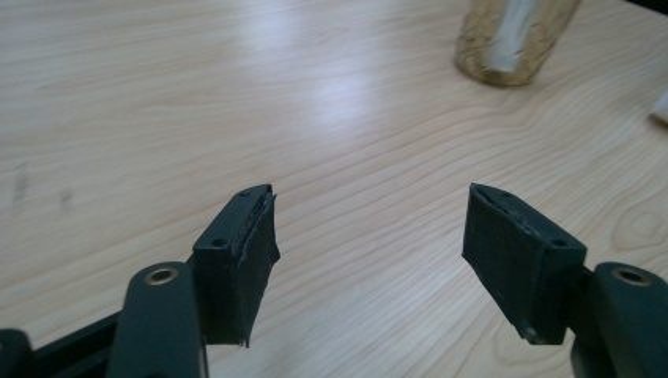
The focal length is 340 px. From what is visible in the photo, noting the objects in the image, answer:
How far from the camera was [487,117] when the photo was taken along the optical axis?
0.25 m

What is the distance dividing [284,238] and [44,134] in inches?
6.64

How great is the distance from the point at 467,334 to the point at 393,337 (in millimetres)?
32

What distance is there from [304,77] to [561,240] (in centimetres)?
23.4

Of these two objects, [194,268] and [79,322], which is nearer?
[194,268]

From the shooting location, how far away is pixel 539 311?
7.2 cm

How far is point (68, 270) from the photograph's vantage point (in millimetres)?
153

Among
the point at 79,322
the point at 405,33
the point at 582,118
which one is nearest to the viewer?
the point at 79,322

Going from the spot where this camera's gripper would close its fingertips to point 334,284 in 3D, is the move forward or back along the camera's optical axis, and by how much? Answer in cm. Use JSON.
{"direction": "forward", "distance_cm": 4.4}

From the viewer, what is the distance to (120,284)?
15.1 cm

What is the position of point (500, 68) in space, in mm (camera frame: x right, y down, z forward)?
(131, -95, 268)

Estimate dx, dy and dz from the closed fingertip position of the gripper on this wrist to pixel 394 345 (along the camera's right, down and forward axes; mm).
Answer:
(15, 58, 28)

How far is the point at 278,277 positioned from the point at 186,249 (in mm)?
47

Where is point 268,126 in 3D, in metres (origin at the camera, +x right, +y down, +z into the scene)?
(-0.044, -0.042, 0.228)

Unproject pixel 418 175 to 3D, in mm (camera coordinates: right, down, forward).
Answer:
(51, -8, 207)

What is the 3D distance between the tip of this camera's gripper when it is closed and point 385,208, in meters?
0.08

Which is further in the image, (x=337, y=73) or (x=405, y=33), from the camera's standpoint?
(x=405, y=33)

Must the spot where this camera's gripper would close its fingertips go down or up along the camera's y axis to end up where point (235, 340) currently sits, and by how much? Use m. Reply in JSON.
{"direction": "down", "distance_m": 0.025}

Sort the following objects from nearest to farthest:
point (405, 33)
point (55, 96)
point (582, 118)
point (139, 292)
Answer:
1. point (139, 292)
2. point (55, 96)
3. point (582, 118)
4. point (405, 33)

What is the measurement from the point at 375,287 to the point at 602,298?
0.346 ft

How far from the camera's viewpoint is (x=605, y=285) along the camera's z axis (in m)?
0.06

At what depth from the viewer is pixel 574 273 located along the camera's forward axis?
0.07 m

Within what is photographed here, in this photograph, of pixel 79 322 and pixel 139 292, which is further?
pixel 79 322

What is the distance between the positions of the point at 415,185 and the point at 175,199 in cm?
13.5

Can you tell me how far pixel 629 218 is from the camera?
19.6 centimetres

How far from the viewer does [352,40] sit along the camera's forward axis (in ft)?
1.04

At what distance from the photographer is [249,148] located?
8.38 inches
